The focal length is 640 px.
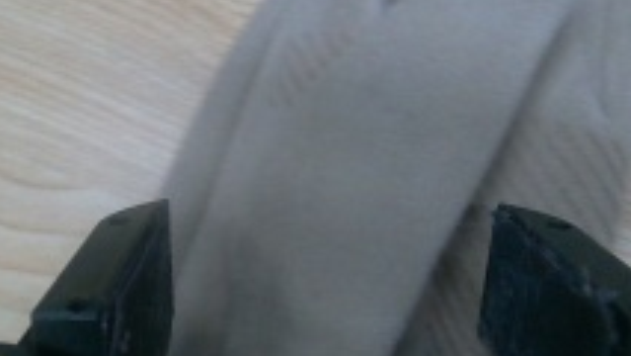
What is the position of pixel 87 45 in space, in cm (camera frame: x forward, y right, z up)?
(15.0, -5.4, 3.1)

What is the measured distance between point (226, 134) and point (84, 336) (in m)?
0.063

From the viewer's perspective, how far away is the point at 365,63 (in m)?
0.108

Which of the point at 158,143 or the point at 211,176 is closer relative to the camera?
the point at 211,176

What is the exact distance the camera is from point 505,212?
90 mm

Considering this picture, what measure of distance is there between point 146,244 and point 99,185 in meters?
0.055

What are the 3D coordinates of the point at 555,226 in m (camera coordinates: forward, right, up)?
(0.087, 0.031, -0.007)

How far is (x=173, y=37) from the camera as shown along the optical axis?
5.89 inches

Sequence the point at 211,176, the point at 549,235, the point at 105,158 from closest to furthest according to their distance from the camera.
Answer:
the point at 549,235
the point at 211,176
the point at 105,158

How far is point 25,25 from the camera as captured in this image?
0.154 metres

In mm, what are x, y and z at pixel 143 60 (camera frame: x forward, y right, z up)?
(147, -40, 27)

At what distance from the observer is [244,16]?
0.152 m

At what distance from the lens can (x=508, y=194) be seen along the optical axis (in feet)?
0.330

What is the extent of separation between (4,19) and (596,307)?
0.147 meters

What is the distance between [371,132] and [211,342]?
0.132 ft

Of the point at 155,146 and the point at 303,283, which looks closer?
the point at 303,283

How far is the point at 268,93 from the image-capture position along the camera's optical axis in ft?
0.399

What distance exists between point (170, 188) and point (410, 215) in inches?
1.86

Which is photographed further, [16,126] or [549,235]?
[16,126]

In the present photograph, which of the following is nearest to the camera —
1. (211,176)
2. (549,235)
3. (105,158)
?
(549,235)

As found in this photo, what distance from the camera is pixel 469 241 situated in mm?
99

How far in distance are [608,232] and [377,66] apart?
4.6 centimetres

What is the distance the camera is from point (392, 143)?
99 millimetres
